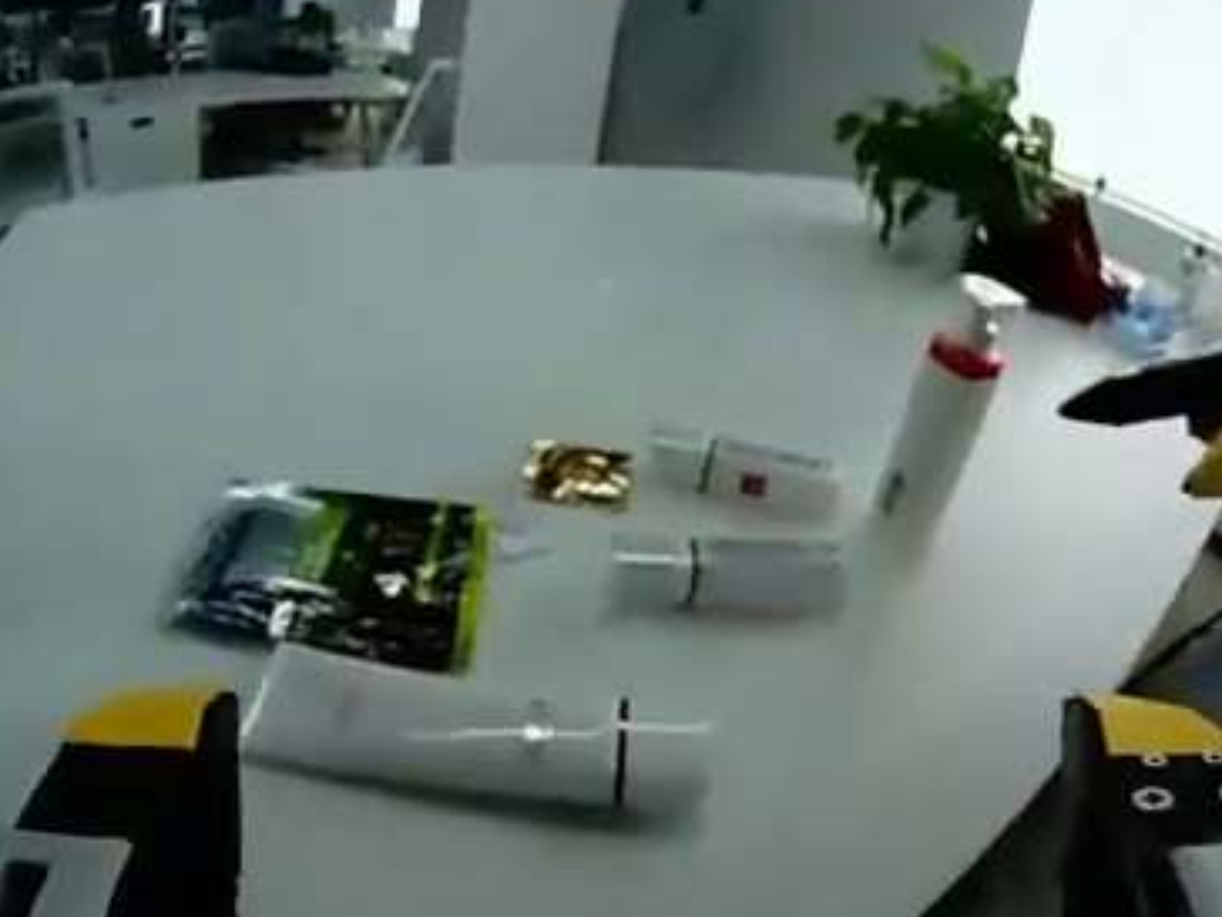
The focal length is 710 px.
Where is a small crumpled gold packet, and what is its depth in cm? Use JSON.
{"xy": [575, 475], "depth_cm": 43.8}
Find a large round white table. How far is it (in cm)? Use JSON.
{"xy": [404, 303], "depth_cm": 62.8}
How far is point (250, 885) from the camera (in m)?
0.175
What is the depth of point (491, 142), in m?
2.860
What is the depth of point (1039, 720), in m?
0.299
